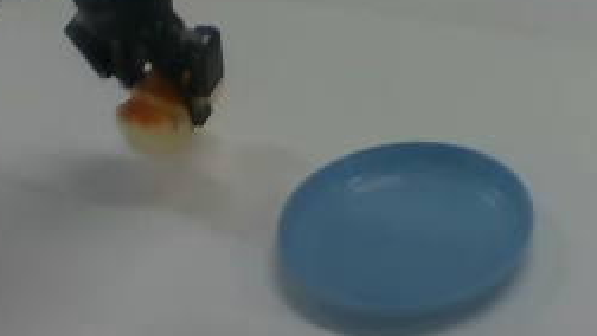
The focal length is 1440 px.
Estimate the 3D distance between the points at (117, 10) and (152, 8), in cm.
2.9
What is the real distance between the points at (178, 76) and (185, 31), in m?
0.046
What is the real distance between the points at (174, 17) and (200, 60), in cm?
4.0
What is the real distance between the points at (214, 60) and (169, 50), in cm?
3.6
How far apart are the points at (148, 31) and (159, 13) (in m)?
0.025
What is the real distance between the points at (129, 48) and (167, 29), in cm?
5.2
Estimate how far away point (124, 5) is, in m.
1.085
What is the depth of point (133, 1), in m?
1.086
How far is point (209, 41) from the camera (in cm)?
112.0
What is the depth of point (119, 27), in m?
1.098
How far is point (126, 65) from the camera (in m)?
1.172
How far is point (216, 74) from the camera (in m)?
1.158
